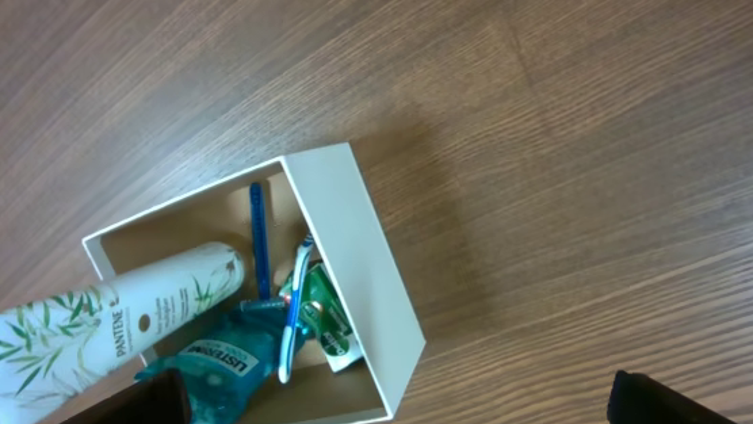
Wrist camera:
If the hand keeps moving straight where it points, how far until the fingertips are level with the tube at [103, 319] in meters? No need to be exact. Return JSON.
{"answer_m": 0.14}
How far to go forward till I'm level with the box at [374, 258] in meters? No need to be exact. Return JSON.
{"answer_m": 0.23}
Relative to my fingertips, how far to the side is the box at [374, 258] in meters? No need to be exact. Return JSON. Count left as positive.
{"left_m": 0.03}
